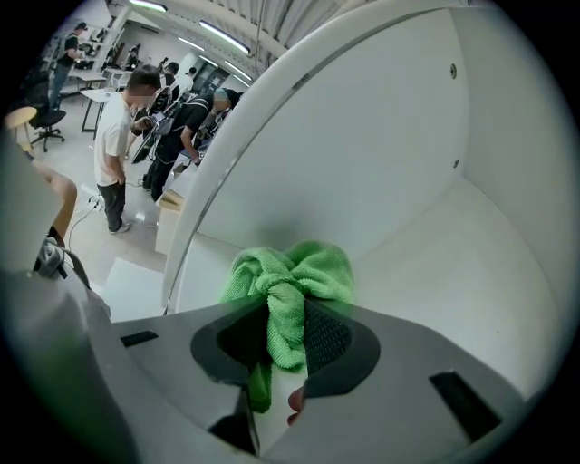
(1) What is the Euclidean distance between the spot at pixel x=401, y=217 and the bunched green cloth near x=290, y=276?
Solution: 18.7 cm
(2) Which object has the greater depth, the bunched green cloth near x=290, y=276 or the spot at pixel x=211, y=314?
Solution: The bunched green cloth near x=290, y=276
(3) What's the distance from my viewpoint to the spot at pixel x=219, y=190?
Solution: 9.2 cm
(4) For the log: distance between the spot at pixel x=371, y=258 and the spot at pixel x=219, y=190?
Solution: 24.3 cm
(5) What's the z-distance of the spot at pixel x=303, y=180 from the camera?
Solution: 10.2 cm
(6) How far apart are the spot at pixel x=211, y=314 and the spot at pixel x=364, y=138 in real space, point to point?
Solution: 15.3 cm
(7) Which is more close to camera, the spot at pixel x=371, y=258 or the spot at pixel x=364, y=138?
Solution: The spot at pixel x=364, y=138
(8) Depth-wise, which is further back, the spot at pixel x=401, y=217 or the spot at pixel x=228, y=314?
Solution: The spot at pixel x=401, y=217
